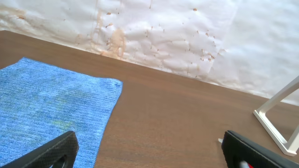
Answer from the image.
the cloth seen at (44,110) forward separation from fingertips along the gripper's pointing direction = 16 centimeters
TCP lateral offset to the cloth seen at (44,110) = 21 centimeters left
